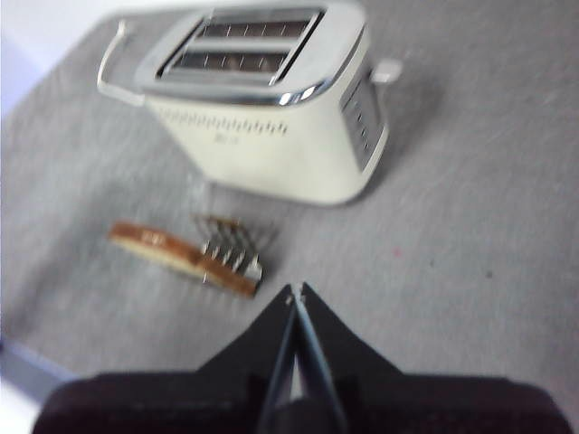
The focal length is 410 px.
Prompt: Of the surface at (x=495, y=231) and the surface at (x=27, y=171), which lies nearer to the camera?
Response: The surface at (x=495, y=231).

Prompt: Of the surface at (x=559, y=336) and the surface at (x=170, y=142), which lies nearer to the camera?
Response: The surface at (x=559, y=336).

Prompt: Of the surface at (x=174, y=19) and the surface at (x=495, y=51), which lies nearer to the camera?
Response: The surface at (x=495, y=51).

